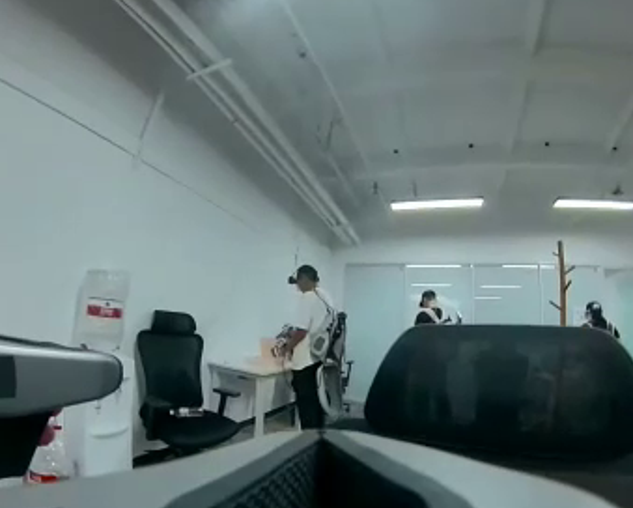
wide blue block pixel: Can't see any wide blue block
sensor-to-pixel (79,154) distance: 4.4 feet
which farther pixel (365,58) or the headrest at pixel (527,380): Pixel (365,58)
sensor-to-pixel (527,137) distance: 10.0 feet
